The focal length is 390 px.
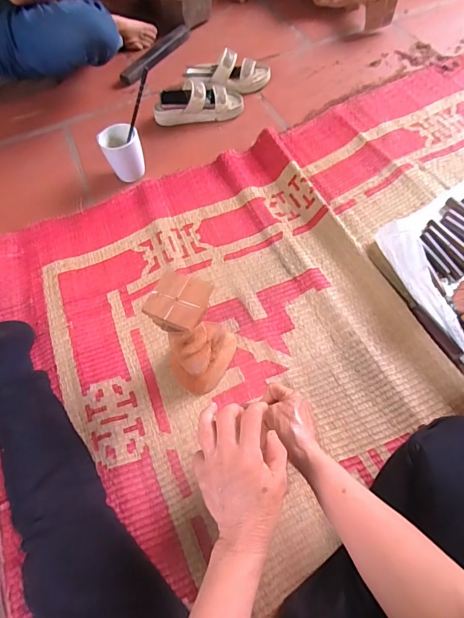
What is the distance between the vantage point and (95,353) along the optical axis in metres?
0.677

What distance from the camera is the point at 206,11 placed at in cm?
117.4

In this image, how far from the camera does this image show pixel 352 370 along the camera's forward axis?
0.641 metres

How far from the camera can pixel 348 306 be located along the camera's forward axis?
0.699 m

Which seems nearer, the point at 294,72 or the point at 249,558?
the point at 249,558

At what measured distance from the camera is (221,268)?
2.503 ft

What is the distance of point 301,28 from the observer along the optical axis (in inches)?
45.61

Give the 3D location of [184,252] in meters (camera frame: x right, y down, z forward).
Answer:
(-0.096, -0.114, 0.786)

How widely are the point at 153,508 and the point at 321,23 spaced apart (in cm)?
134.6

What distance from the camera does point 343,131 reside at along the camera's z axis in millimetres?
920

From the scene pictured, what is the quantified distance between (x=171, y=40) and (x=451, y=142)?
2.707ft

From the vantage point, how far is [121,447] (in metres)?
0.596

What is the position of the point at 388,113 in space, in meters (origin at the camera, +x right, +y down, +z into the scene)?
(0.375, -0.469, 0.929)

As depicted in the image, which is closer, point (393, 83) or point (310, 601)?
point (310, 601)

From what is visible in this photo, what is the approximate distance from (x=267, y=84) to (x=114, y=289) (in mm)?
702

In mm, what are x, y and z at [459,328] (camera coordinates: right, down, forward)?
(360, 31, 616)

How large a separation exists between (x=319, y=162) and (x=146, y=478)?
732 millimetres

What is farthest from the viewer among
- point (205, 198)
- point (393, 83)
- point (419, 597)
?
point (393, 83)

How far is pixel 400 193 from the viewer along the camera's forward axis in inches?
32.19

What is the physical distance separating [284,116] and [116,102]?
0.462 meters

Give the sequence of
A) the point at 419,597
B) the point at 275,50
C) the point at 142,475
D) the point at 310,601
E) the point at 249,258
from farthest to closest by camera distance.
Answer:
1. the point at 275,50
2. the point at 249,258
3. the point at 142,475
4. the point at 310,601
5. the point at 419,597

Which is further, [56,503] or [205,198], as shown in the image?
[205,198]

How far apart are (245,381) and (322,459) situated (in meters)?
0.222
